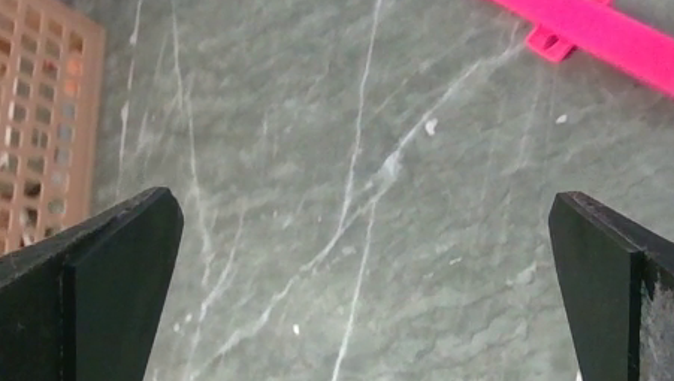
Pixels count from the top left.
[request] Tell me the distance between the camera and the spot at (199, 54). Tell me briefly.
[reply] It's about 508 millimeters away.
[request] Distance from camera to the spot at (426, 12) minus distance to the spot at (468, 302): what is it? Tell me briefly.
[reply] It's 68 millimeters deeper.
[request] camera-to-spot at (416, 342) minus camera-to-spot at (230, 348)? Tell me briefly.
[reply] Roughly -61 millimeters.
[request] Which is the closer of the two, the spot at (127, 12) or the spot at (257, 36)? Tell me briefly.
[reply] That would be the spot at (257, 36).
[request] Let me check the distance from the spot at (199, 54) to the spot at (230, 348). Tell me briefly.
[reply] Just about 229 millimeters.
